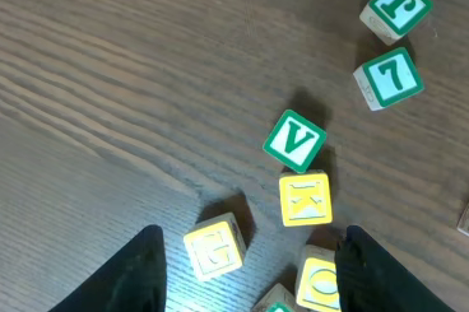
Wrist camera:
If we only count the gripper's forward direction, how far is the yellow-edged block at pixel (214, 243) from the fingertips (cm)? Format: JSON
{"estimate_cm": 12.2}

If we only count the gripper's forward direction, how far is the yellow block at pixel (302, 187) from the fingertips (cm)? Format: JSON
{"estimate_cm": 13.5}

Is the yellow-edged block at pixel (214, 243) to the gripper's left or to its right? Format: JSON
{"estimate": "left"}

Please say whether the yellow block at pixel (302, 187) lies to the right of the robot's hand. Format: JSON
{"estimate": true}

